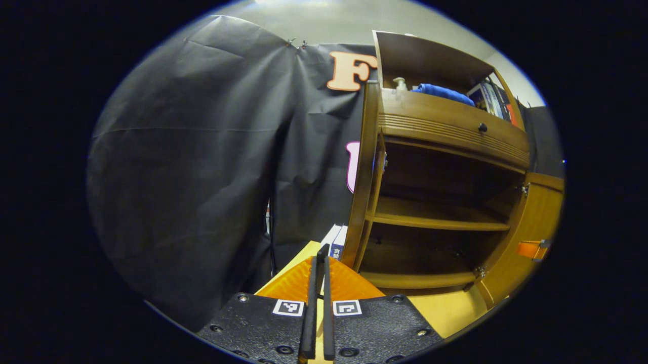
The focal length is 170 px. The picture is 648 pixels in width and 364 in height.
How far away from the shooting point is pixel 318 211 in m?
0.769

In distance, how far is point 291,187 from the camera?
0.688m

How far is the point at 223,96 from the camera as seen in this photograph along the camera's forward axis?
0.366 metres

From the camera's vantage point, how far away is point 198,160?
0.348m

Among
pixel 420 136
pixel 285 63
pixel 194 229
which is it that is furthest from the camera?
pixel 285 63

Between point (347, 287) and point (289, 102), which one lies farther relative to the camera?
point (289, 102)

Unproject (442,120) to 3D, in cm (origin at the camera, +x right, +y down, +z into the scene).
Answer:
(27.5, -16.8, 27.4)

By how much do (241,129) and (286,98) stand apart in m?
0.285

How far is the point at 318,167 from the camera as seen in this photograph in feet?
2.286

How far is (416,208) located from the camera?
473 mm

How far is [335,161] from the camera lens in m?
0.714

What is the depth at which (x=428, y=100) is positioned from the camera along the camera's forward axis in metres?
0.278

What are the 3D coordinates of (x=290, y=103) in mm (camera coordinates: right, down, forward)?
(-148, -393, 614)

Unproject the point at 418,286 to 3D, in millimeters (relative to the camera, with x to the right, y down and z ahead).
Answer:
(281, 352, 326)

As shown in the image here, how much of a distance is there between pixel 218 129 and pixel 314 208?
1.852 feet

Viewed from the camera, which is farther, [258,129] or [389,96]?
[258,129]

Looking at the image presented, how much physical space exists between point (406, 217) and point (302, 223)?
1.676 feet

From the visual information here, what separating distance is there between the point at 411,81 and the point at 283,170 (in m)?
0.787

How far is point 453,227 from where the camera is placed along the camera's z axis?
309 mm

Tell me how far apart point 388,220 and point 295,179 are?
44.7cm

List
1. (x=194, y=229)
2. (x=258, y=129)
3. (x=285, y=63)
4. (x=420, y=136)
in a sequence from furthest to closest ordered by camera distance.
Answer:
(x=285, y=63) > (x=258, y=129) > (x=194, y=229) > (x=420, y=136)

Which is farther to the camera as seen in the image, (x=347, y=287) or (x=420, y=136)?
(x=420, y=136)

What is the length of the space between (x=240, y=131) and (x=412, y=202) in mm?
665
